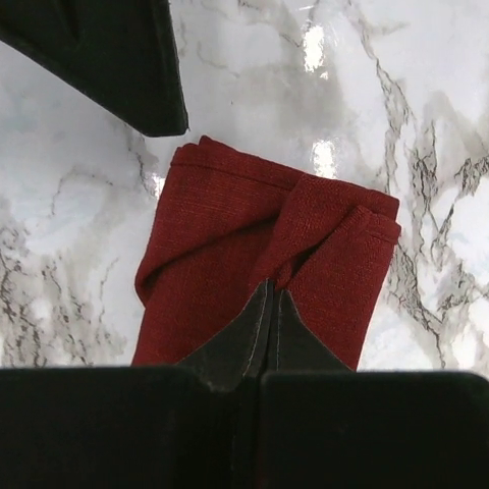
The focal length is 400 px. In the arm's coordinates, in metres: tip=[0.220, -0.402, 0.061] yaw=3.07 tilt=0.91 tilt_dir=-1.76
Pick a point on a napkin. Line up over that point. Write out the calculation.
Napkin: at (271, 229)
Spot straight below the gripper: (268, 291)
Gap right in the picture ≈ 0.001 m
Gap up in the picture ≈ 0.029 m
Picture right, in the arm's axes = (cos(yaw), sin(yaw)) = (cos(3.07), sin(3.07)) = (-0.997, 0.072)
Picture up, in the arm's axes = (-sin(yaw), cos(yaw)) = (-0.072, -0.997)
Move = gap right × picture right + gap up × picture up = 0.001 × (-0.997, 0.072) + 0.029 × (-0.072, -0.997) = (-0.003, -0.029) m
New position = tip + move = (0.220, -0.402) + (-0.003, -0.029) = (0.217, -0.431) m
Length of the move = √((-0.003)² + (-0.029)²) = 0.029 m
Lined up before the move (within 0.02 m)? 0.029 ≥ 0.02, so no
